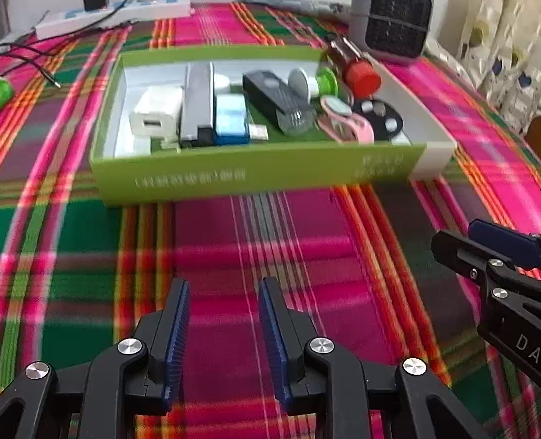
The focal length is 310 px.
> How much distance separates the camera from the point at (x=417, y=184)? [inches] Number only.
8.4
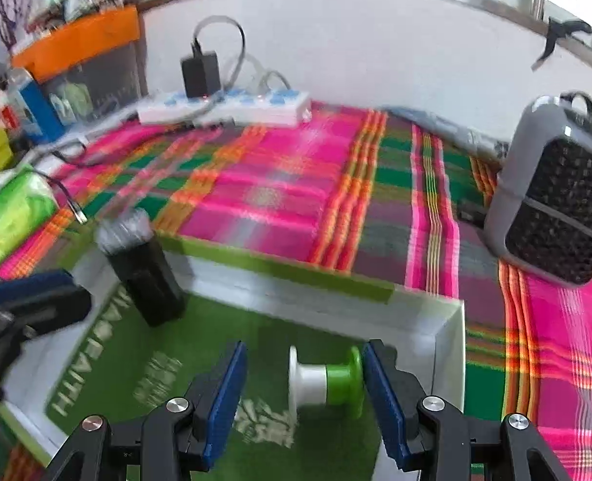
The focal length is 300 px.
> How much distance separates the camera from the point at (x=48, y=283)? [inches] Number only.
4.6
